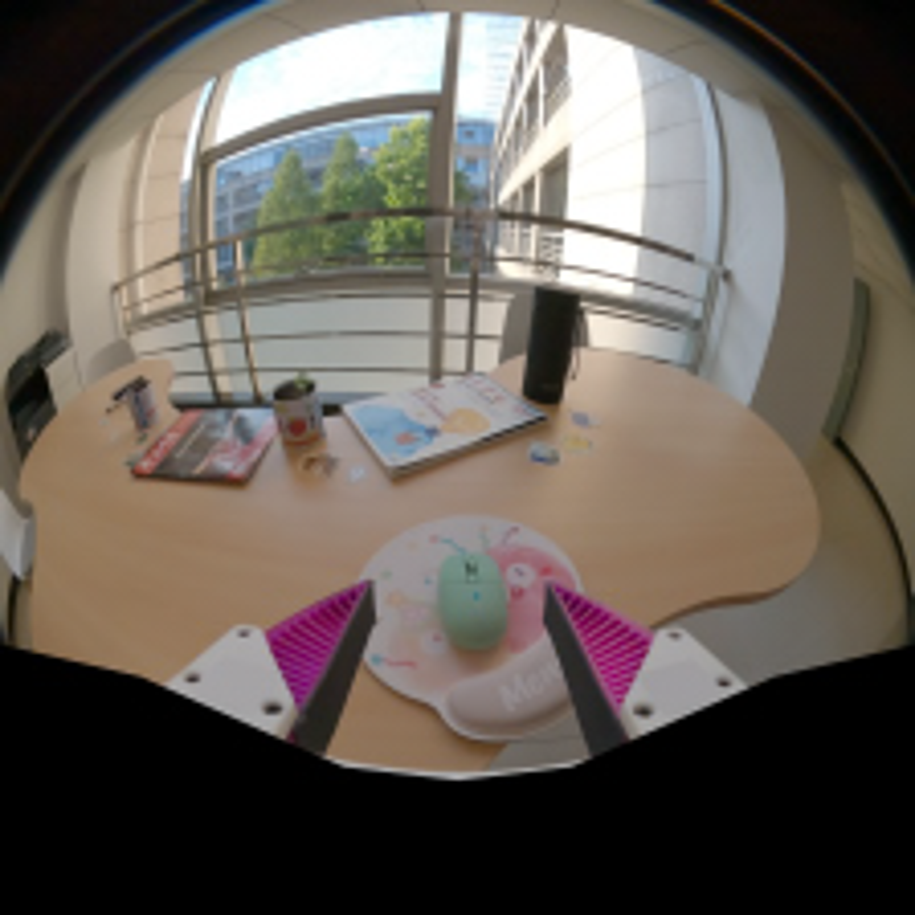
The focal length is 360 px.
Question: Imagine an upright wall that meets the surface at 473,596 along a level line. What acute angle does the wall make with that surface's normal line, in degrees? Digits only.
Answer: 6

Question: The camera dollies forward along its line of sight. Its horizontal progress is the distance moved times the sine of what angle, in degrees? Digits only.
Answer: 54

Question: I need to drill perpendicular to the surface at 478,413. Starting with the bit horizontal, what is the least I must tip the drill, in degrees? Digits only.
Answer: 89

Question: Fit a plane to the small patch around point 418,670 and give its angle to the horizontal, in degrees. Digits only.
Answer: 1

